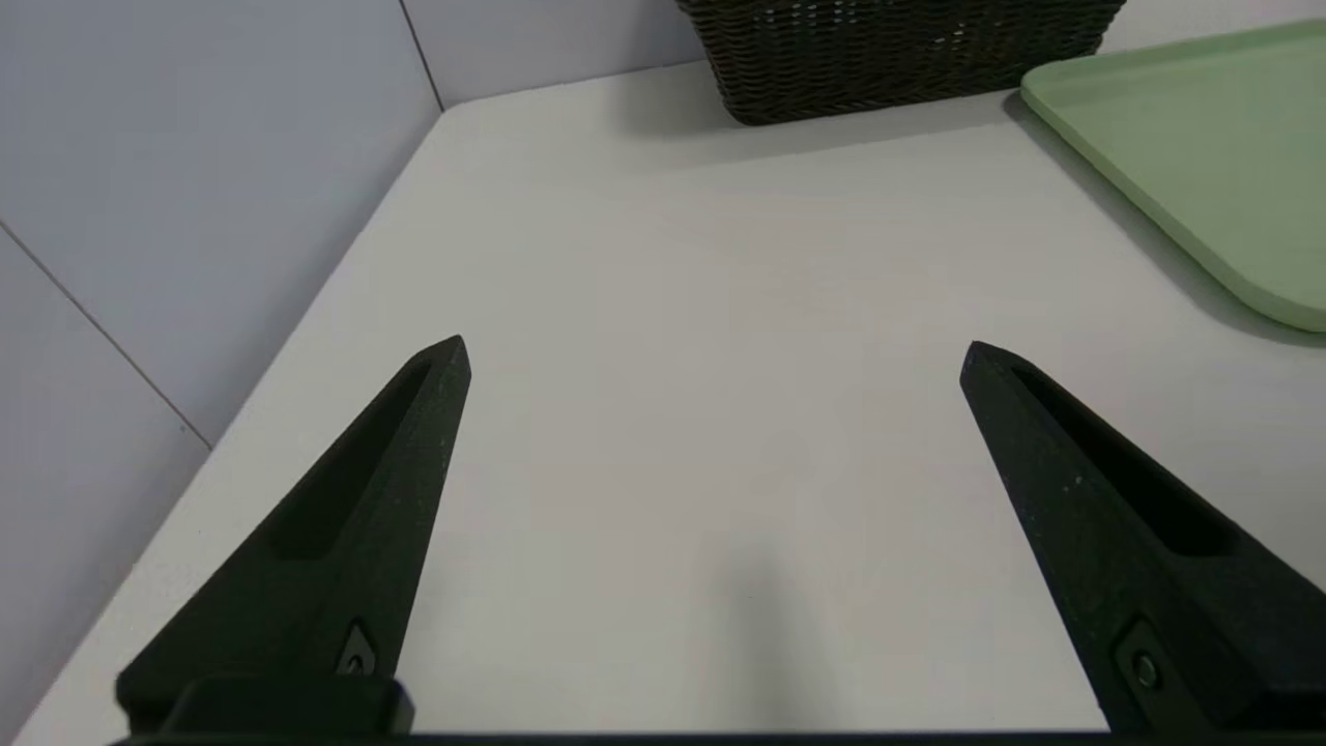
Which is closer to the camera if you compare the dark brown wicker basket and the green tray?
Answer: the green tray
